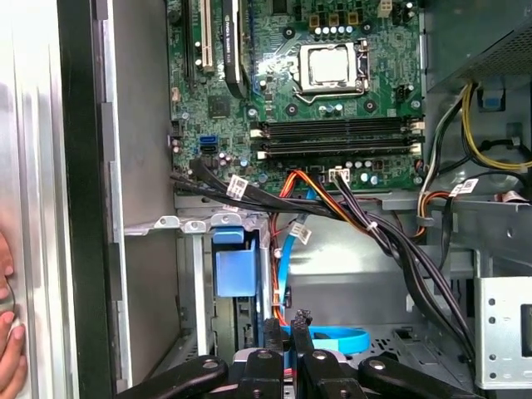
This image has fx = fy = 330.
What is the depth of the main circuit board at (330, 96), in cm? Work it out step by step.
Real size ≈ 24.5 cm
Opposite edges: (170, 96), (421, 96)
Size in pixels = 421 - 170 = 251 px
Depth = focal length * real size / size in pixels = 330 * 24.5 / 251 = 32.2 cm
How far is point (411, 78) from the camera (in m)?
0.315
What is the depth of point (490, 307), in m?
0.174
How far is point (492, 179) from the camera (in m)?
0.307
